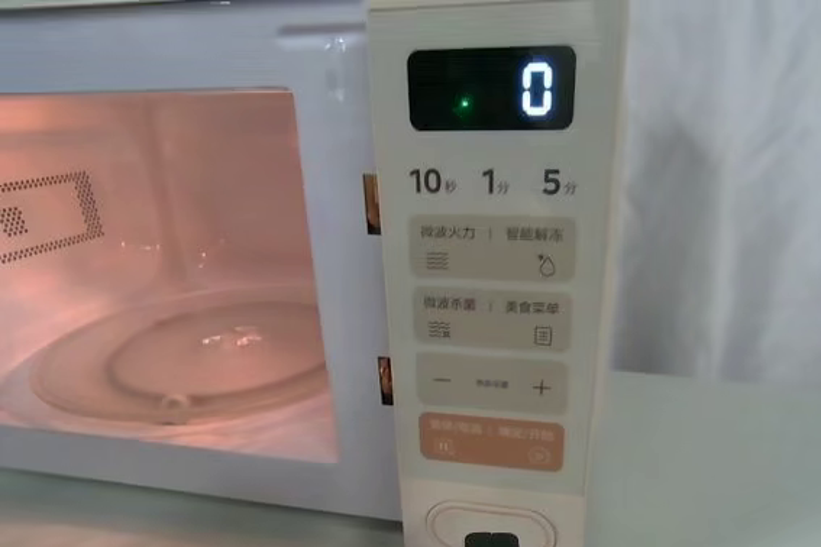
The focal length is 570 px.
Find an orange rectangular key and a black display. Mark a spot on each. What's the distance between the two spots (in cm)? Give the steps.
Orange rectangular key: at (491, 442), depth ≈ 23.1 cm
Black display: at (491, 90), depth ≈ 17.7 cm
Difference across the image ≈ 11.8 cm
Depth difference = 23.1 - 17.7 = 5.4 cm
Distance = √(difference across the image² + depth difference²) = √(11.8² + 5.4²) = 13.0 cm
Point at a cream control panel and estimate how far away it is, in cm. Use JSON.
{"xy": [493, 290], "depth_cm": 20.4}
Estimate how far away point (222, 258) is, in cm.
58.5
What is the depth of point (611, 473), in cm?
35.3
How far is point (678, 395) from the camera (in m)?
0.44
